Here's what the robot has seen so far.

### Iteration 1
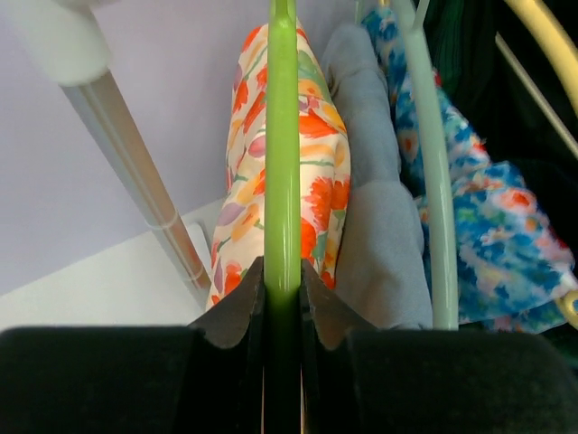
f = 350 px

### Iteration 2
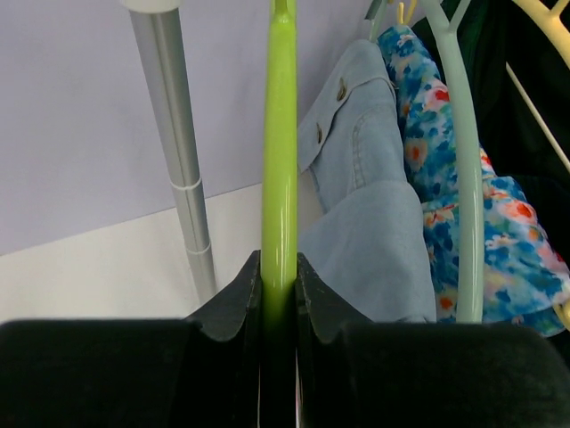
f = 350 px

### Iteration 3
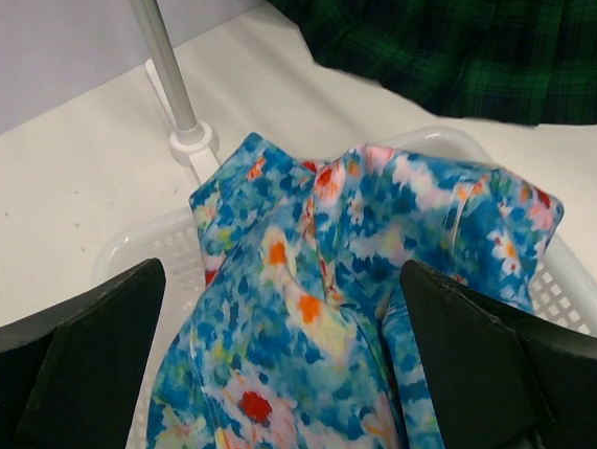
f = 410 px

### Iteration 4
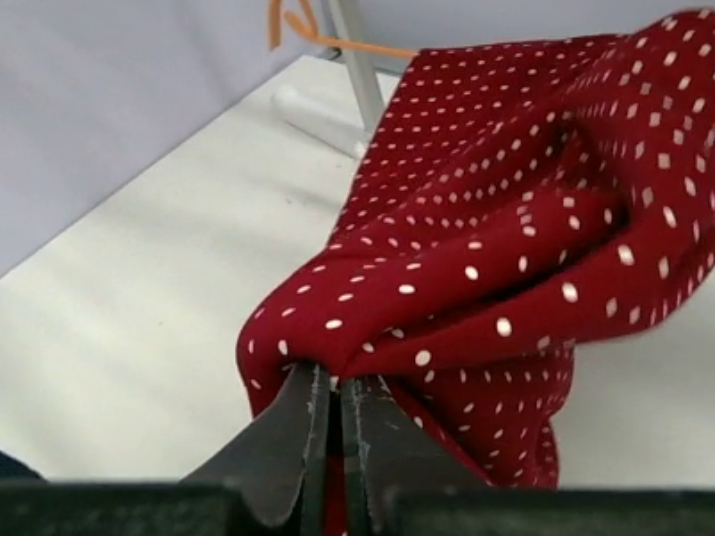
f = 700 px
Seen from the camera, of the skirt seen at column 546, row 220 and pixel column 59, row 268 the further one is pixel column 59, row 268.
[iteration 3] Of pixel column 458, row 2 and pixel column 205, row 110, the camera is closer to pixel column 458, row 2.
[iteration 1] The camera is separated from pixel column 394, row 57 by 33.4 centimeters.
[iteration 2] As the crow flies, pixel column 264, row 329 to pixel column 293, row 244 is 2.8 centimeters.
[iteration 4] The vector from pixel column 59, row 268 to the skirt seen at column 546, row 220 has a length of 64.4 centimeters.
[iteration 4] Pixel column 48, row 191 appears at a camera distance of 71.9 centimeters.
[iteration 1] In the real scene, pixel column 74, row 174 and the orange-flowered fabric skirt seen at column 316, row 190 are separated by 38.2 centimeters, point to point.
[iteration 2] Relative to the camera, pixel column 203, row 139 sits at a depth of 52.3 centimeters.
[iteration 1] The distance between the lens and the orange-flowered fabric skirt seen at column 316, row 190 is 21.8 centimeters.
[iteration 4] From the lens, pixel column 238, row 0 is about 80.9 centimeters away.
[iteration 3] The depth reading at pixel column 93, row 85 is 62.3 centimeters.
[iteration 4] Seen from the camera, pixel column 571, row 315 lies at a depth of 15.1 centimeters.
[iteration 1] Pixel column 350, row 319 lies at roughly 8.2 centimeters from the camera.
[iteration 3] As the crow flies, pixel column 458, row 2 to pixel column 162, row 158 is 41.6 centimeters.
